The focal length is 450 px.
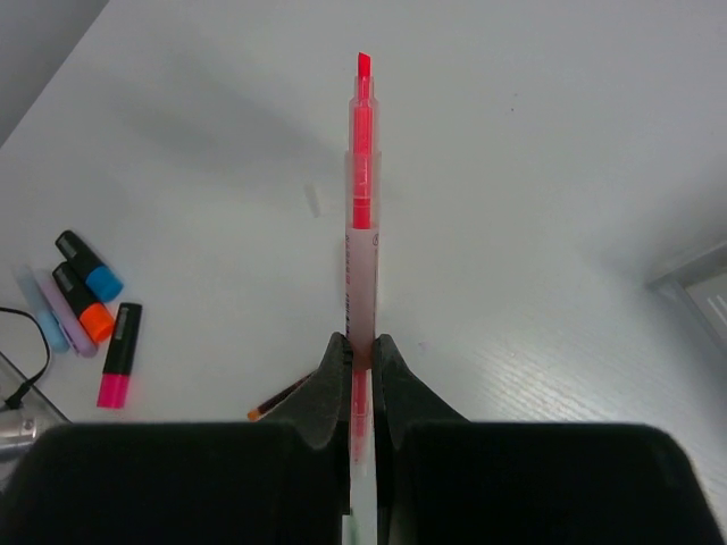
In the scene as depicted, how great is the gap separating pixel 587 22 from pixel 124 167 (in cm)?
50.7

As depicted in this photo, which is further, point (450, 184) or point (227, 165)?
point (227, 165)

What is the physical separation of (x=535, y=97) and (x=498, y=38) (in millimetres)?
77

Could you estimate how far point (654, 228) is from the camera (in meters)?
0.369

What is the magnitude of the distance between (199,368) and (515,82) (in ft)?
1.341

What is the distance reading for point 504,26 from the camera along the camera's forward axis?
1.442ft

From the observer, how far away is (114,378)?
431 mm

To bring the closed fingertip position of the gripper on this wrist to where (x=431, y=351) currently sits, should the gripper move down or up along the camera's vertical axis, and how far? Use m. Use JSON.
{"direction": "down", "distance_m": 0.042}

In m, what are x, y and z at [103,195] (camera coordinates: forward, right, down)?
(0.500, -0.300, -0.090)

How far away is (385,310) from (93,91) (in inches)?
17.92

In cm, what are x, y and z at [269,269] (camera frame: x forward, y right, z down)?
(43.5, -9.7, -0.6)

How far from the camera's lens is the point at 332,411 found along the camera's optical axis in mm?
83

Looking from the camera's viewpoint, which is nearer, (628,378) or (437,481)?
(437,481)

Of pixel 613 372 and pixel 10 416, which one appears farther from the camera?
pixel 10 416

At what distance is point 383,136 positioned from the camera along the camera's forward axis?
0.441 metres

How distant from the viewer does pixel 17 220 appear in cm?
52.0

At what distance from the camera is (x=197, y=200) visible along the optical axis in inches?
18.55

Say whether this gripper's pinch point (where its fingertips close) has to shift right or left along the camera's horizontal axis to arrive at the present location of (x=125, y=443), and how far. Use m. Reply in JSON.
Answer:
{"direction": "left", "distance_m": 0.017}

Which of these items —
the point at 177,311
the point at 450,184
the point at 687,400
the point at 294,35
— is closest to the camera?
the point at 687,400

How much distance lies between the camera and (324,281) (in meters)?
0.421

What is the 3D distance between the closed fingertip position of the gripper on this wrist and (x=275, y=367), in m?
0.284

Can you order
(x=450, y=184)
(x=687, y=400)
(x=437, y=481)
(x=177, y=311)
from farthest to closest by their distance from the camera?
(x=177, y=311)
(x=450, y=184)
(x=687, y=400)
(x=437, y=481)

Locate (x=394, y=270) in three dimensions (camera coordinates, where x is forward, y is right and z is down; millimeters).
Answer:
(408, 23, -4)

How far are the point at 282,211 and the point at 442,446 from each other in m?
0.430

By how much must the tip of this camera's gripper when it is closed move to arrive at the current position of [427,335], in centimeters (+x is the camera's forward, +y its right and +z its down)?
(24.1, 5.3, 2.9)

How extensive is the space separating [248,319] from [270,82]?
259 mm

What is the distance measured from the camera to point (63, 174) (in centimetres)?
52.0
